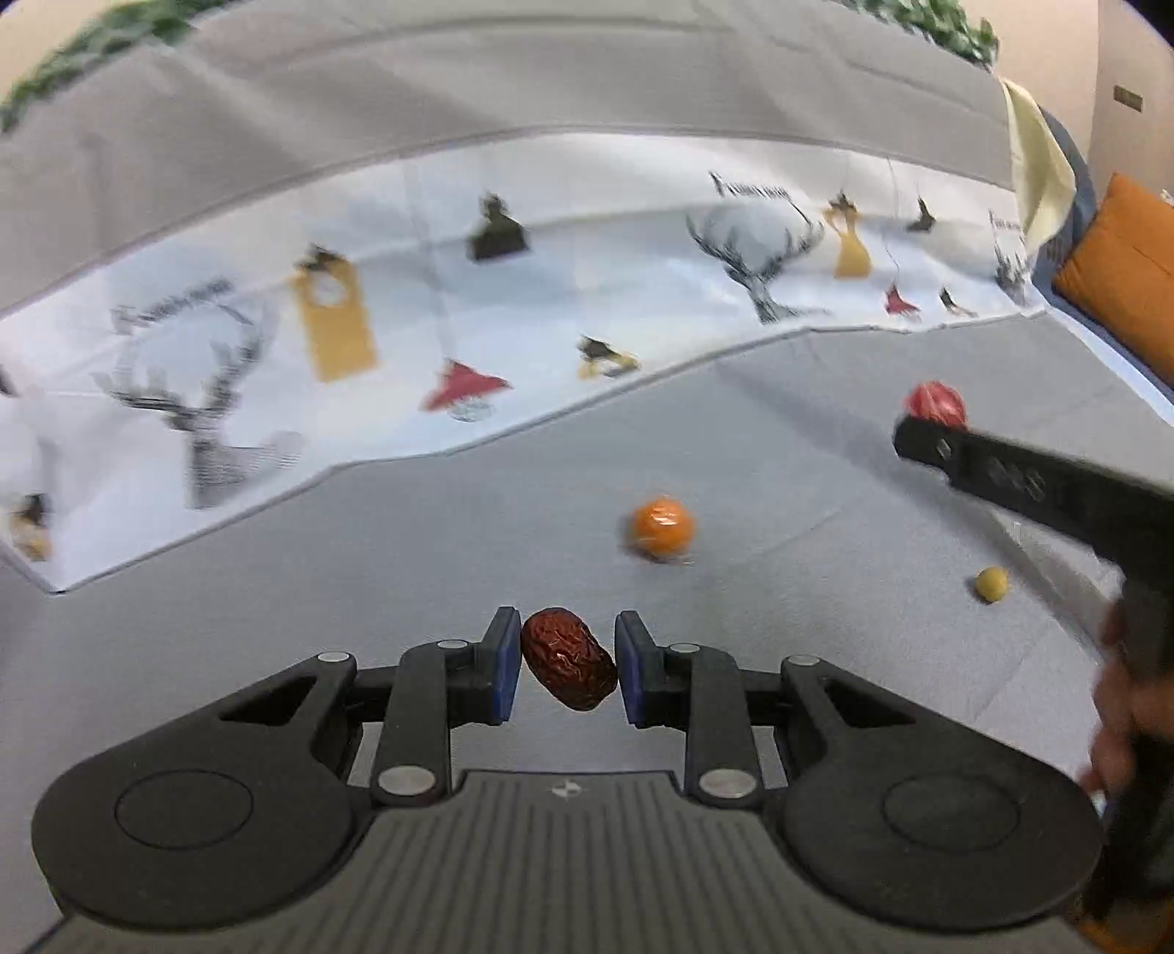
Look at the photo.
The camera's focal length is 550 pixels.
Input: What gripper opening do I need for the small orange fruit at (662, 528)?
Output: approximately 4.5 cm
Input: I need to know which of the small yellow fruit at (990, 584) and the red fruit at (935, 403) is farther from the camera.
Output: the small yellow fruit
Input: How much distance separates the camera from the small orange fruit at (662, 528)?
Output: approximately 34.5 cm
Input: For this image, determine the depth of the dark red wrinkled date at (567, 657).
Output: approximately 12.7 cm
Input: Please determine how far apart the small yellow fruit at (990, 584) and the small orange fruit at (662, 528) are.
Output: approximately 25.6 cm
